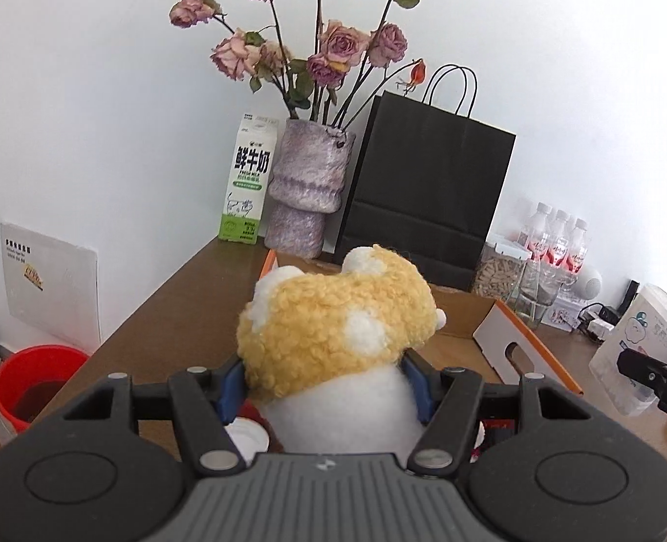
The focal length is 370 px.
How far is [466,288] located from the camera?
658 millimetres

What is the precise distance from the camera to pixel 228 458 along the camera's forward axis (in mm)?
59

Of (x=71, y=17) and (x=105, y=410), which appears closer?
(x=105, y=410)

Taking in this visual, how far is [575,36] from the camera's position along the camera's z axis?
0.567m

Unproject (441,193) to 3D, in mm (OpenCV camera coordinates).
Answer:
(190, -134, 609)

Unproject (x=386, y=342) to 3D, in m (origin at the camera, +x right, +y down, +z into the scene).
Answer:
(0.019, 0.025, 0.127)

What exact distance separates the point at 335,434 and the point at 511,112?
2.479ft

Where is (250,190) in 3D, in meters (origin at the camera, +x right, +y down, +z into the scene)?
(-0.148, -0.142, 0.628)

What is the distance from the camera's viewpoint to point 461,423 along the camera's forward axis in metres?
0.072

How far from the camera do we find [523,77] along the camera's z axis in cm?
61.6

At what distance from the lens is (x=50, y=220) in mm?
753

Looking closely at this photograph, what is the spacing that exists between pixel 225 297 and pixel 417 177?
1.223 feet

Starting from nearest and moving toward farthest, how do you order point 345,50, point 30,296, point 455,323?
point 345,50
point 455,323
point 30,296

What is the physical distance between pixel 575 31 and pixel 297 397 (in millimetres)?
934

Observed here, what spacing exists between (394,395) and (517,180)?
2.389 feet

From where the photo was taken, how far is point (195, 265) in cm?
52.4

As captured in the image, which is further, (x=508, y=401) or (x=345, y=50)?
(x=345, y=50)

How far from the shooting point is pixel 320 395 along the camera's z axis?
114 mm

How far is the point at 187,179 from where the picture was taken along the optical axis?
0.717 m

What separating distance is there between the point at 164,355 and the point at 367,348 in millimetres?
270

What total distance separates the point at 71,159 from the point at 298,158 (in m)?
0.605

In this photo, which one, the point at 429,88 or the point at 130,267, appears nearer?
the point at 429,88

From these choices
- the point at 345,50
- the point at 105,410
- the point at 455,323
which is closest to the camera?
the point at 105,410
